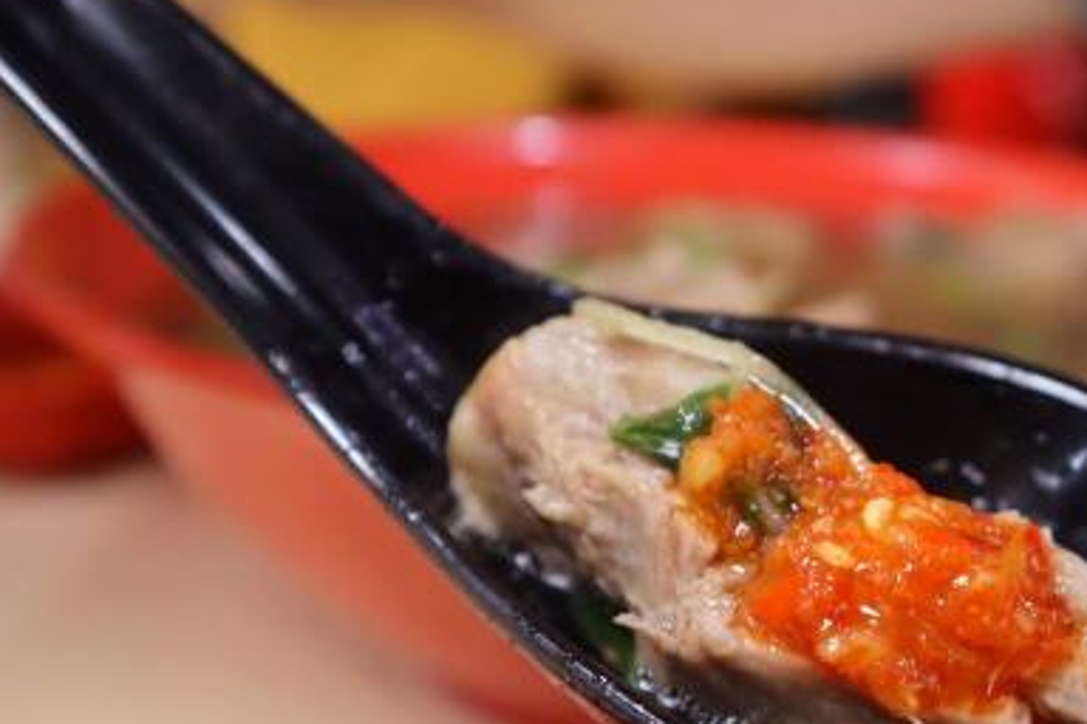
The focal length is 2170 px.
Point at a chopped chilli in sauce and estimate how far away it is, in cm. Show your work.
Location: (864, 555)
Endpoints: (632, 419), (1045, 674)
Apparent size = sqrt((1045 - 632)**2 + (674 - 419)**2) = 485 px
True size ~ 3.3 cm
Depth = focal length * true size / apparent size = 2170 * 3.3 / 485 = 14.8 cm
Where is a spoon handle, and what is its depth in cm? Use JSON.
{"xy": [89, 46], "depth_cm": 17.6}
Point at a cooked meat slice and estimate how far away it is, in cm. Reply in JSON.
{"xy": [711, 555], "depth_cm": 15.2}
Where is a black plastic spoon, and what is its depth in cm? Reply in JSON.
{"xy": [459, 298], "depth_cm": 17.5}
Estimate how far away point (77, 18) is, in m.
0.176
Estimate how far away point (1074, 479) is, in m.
0.167
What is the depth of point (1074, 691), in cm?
14.6
